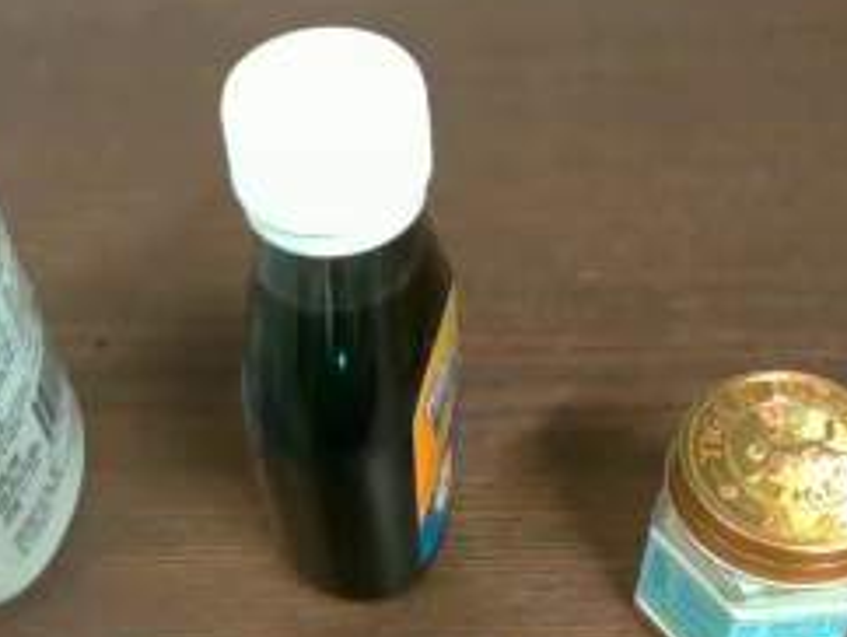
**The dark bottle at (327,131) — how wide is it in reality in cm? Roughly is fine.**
4 cm

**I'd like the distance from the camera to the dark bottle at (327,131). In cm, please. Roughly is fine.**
16 cm

